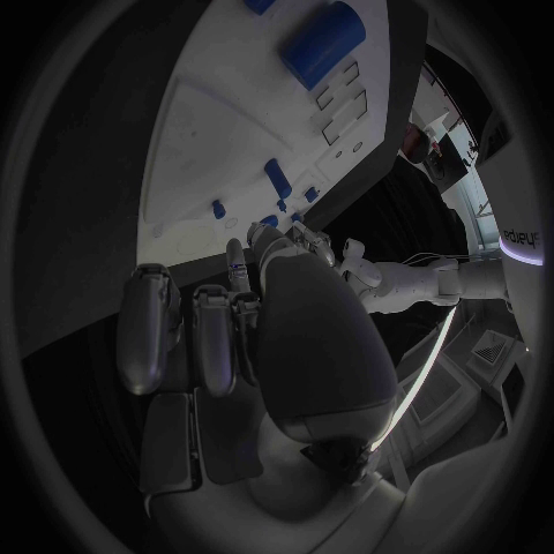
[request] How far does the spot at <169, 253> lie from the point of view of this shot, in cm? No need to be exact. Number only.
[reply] 19
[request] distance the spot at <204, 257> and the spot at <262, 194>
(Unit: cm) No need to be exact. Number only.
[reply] 16
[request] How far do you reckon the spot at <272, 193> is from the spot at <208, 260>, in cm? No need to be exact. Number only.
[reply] 18
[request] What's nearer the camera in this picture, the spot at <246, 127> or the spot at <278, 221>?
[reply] spot at <246, 127>
